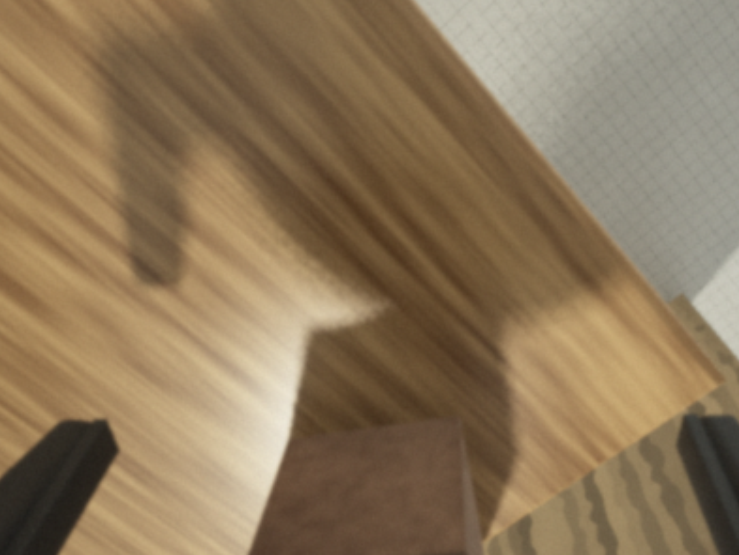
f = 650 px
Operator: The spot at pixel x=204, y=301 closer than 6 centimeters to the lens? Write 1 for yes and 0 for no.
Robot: 0
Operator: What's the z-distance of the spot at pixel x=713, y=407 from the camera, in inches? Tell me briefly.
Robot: The depth of the spot at pixel x=713, y=407 is 24 inches.
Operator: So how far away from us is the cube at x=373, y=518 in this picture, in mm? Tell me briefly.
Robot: Looking through the camera, the cube at x=373, y=518 is about 102 millimeters away.
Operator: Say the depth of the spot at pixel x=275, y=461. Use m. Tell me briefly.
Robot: The z-distance from the camera to the spot at pixel x=275, y=461 is 0.13 meters.
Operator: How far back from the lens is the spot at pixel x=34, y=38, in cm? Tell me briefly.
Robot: The spot at pixel x=34, y=38 appears at a camera distance of 10 centimeters.
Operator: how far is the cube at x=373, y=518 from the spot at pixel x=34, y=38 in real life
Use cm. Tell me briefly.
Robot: The straight-line distance between the spot at pixel x=34, y=38 and the cube at x=373, y=518 is 9 centimeters.
